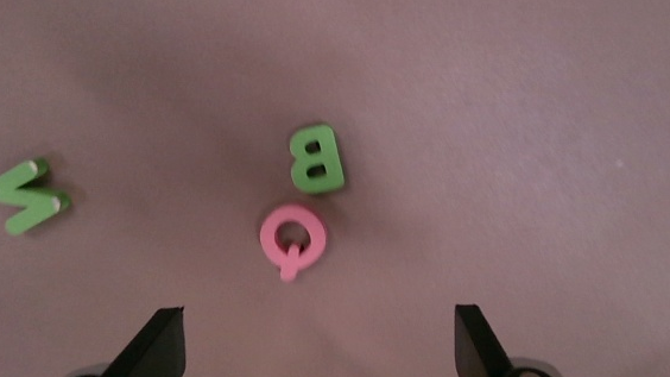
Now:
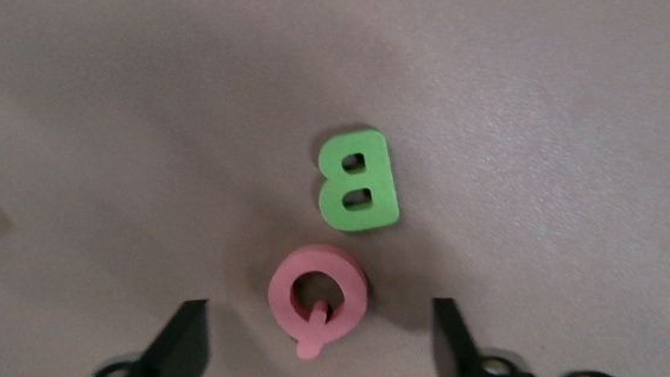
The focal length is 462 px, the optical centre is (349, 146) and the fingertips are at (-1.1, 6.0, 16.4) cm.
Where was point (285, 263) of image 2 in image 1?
[270, 216]
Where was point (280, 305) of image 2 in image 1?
[268, 244]
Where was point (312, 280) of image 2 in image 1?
[289, 225]
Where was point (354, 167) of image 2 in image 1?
[313, 150]
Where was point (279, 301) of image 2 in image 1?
[267, 241]
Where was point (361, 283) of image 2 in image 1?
[322, 228]
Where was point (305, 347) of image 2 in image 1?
[286, 273]
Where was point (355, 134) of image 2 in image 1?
[313, 129]
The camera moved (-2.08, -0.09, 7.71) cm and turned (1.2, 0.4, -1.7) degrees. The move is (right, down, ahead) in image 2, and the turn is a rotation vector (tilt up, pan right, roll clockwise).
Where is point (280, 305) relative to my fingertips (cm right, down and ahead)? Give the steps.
Match in image 1: (268, 244)
Lens distortion: small
Without the rotation = (268, 244) rotated by (-1.2, -0.4, 1.7) degrees = (261, 252)
Disparity in y = 252 - 305 = -53 px
Pixels from centre = 252 - 146 = 106 px
Depth = (focal length * move down - pixels from centre * move ahead) / disparity = (462 * (-0.09) - 106 * 7.71) / (-53) = (-41.58 - 817.26) / (-53) = -858.84 / (-53) = 16.2 cm
Right of the camera = (x - centre x) * depth / focal length = (280 - 349) * 16.2 / 462 = -2.4 cm
Down from the camera = (y - centre y) * depth / focal length = (305 - 146) * 16.2 / 462 = 5.6 cm
Offset = (right, down, depth) - fingertips = (-2.4, 5.6, 16.2) - (-1.1, 6.0, 16.4) = (-1.3, -0.4, -0.2) cm
If I closed now, would that point be between the fingertips? yes
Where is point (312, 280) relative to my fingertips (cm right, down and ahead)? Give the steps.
Match in image 1: (289, 225)
Lens distortion: small
Without the rotation = (289, 225) rotated by (-1.2, -0.4, 1.7) degrees = (283, 233)
Disparity in y = 233 - 280 = -47 px
Pixels from centre = 233 - 146 = 87 px
Depth = (focal length * move down - pixels from centre * move ahead) / disparity = (462 * (-0.09) - 87 * 7.71) / (-47) = (-41.58 - 670.77) / (-47) = -712.35 / (-47) = 15.2 cm
Right of the camera = (x - centre x) * depth / focal length = (312 - 349) * 15.2 / 462 = -1.2 cm
Down from the camera = (y - centre y) * depth / focal length = (280 - 146) * 15.2 / 462 = 4.4 cm
Offset = (right, down, depth) - fingertips = (-1.2, 4.4, 15.2) - (-1.1, 6.0, 16.4) = (-0.1, -1.6, -1.2) cm
If I closed now, would that point be between the fingertips? maybe
